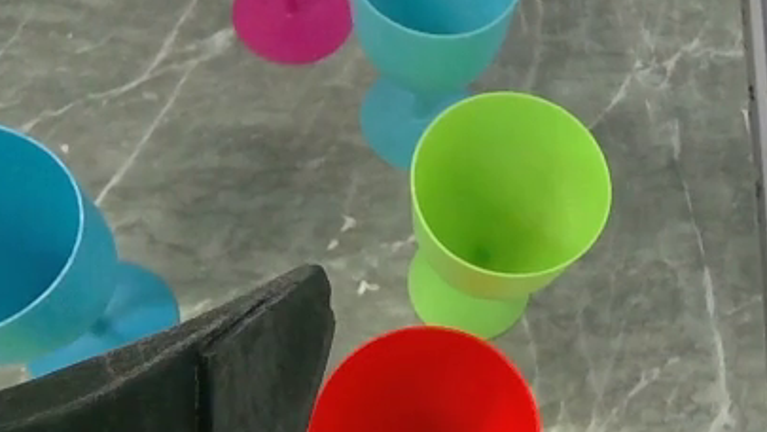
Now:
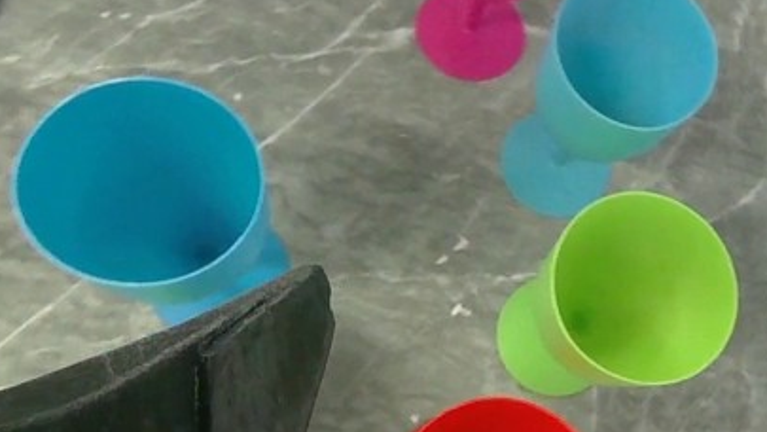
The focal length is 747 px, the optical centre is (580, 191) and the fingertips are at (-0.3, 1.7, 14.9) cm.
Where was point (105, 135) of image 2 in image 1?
out of view
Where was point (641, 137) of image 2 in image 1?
[471, 43]
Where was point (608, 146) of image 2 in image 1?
[448, 66]
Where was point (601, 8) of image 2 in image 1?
out of view
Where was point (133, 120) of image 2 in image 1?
out of view
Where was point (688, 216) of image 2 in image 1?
[537, 105]
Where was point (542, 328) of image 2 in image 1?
[439, 268]
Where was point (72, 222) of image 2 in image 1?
out of view
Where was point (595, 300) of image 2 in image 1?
[489, 227]
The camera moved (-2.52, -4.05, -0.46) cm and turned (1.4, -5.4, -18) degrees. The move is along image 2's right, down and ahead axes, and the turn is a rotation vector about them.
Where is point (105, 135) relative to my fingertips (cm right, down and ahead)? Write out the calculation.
Same point in image 1: out of view, so can't triangulate
Depth by eye ≈ 29.8 cm
Right of the camera ≈ -19.2 cm
Down from the camera ≈ -2.3 cm
From the fingertips = (right, down, depth) - fingertips = (-19.2, -2.3, 29.8) - (-0.3, 1.7, 14.9) = (-18.9, -4.0, 14.9) cm
Is that point where the fingertips would close? no
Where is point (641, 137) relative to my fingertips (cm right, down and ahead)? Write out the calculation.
Same point in image 1: (471, 43)
Lens distortion: small
With the camera's turn undone = (471, 43) rotated by (-1.4, 5.4, 18) degrees = (589, 47)
Shift in y = 47 - 137 = -90 px
Pixels from centre = 47 - 191 = -144 px
Depth = (focal length * move down - pixels from centre * move ahead) / shift = (747 * (-4.05) - (-144) * (-0.46)) / (-90) = (-3025.35 - 66.24) / (-90) = -3091.59 / (-90) = 34.4 cm
Right of the camera = (x - centre x) * depth / focal length = (641 - 580) * 34.4 / 747 = 2.8 cm
Down from the camera = (y - centre y) * depth / focal length = (137 - 191) * 34.4 / 747 = -2.5 cm
From the fingertips = (right, down, depth) - fingertips = (2.8, -2.5, 34.4) - (-0.3, 1.7, 14.9) = (3.1, -4.2, 19.5) cm
Is that point where the fingertips would close? no
